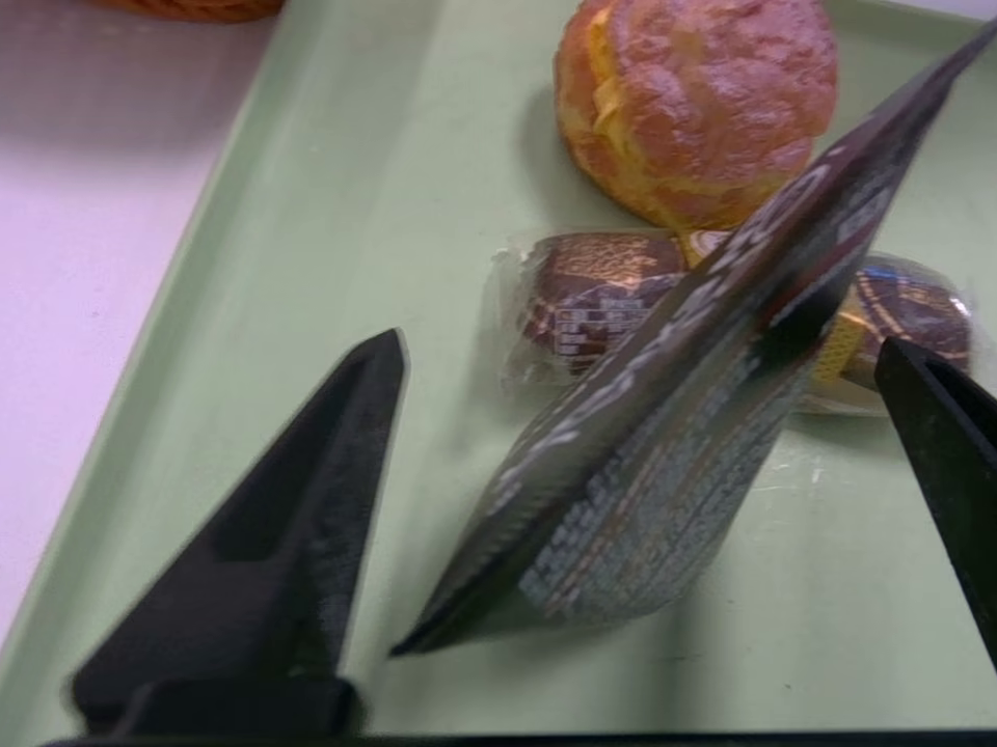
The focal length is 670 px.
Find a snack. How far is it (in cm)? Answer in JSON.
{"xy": [695, 81], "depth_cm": 15.9}
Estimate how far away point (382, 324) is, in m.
0.184
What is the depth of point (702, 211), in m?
0.187
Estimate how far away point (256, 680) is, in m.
0.062
